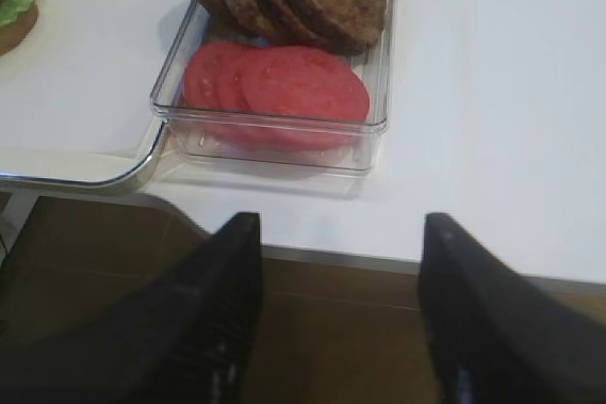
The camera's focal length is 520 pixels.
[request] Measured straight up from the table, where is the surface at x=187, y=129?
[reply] Its height is 2.3 centimetres.
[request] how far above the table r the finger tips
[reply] The drop is 14.4 centimetres.
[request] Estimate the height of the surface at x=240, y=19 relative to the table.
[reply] It's 4.1 centimetres up.
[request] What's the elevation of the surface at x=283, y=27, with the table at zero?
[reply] It's 3.6 centimetres up.
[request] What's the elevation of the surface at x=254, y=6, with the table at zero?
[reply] Its height is 4.8 centimetres.
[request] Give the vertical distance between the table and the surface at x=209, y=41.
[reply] It's 2.4 centimetres up.
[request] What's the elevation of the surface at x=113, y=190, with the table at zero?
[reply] Its height is 1.5 centimetres.
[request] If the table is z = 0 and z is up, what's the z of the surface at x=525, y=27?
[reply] It's 0.0 centimetres up.
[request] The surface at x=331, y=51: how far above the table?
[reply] Its height is 1.6 centimetres.
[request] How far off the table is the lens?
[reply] The camera is at 25.9 centimetres.
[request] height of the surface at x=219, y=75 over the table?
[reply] Its height is 3.2 centimetres.
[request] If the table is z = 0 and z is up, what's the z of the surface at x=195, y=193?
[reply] It's 0.0 centimetres up.
